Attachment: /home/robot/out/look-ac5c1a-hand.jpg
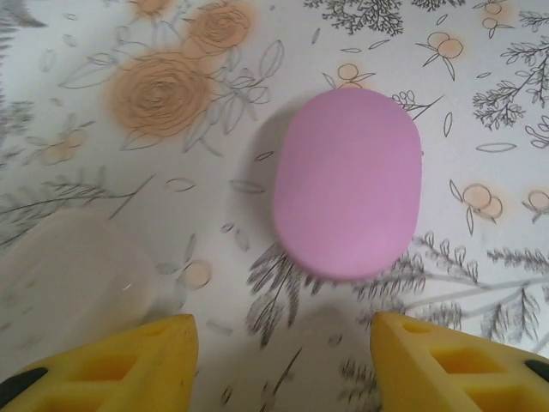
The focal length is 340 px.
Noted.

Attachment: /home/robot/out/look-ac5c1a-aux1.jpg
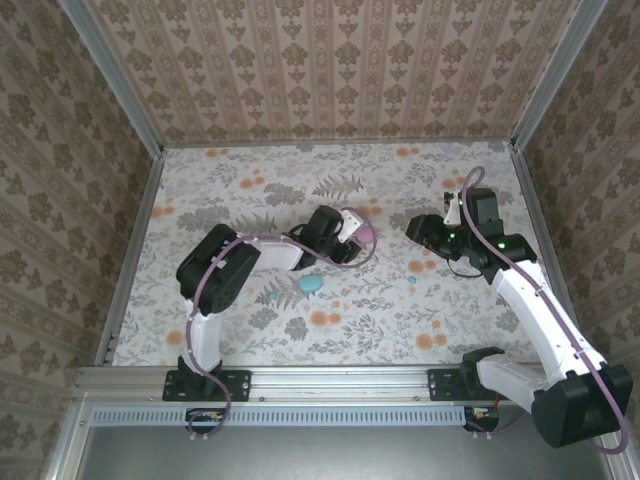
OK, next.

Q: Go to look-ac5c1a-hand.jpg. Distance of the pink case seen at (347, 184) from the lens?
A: 9.2 centimeters
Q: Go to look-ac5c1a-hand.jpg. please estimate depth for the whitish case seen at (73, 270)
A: 9.3 centimeters
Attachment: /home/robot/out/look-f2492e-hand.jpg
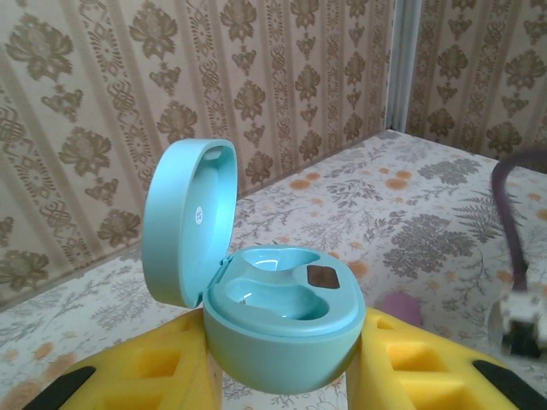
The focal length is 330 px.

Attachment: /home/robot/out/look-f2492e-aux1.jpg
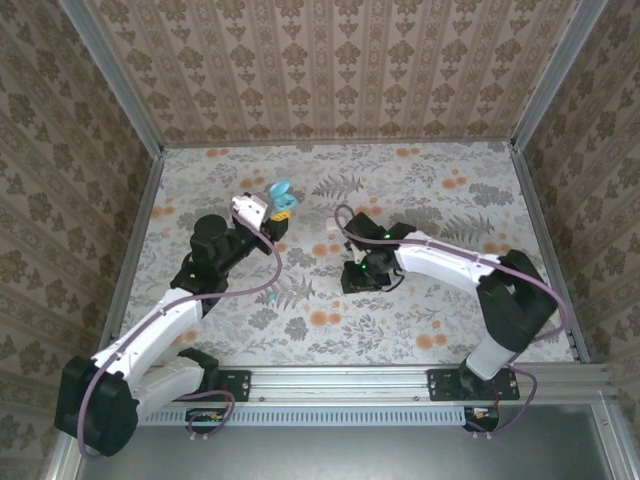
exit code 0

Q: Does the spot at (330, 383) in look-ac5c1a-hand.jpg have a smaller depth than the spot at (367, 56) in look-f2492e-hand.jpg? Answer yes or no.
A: yes
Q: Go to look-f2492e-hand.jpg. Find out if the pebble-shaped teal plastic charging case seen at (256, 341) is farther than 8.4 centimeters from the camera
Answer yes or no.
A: no
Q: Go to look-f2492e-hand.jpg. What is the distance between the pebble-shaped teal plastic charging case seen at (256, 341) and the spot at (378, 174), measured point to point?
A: 63.7 centimeters
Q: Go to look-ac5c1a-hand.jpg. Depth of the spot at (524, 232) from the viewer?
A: 11.0 centimeters
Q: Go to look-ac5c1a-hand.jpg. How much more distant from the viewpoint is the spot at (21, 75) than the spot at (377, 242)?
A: 5.6 centimeters
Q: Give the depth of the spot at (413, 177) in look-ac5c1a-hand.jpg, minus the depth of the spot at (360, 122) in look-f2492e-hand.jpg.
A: -72.8 centimeters
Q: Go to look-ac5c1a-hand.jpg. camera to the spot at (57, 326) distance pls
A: 8.8 centimeters
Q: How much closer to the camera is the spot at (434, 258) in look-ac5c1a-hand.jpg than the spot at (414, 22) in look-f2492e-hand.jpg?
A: 63.0 centimeters
